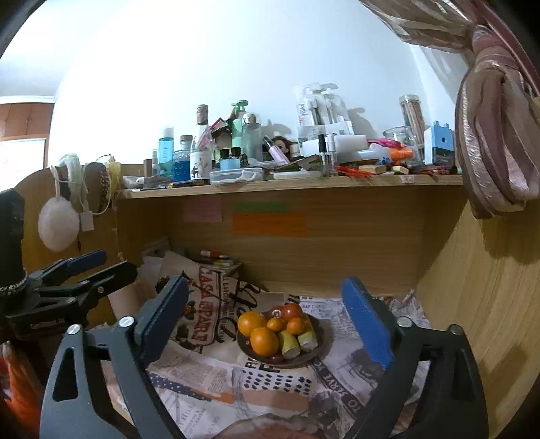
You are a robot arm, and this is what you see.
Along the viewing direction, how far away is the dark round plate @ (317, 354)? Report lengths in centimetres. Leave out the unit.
35.0
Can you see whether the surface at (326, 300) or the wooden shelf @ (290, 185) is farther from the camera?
surface at (326, 300)
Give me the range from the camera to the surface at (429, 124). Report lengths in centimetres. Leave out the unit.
36.9
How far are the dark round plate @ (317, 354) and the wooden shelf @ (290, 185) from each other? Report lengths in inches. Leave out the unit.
12.9
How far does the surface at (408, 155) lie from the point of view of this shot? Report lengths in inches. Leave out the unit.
10.1
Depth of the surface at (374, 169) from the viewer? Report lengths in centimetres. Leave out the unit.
25.1
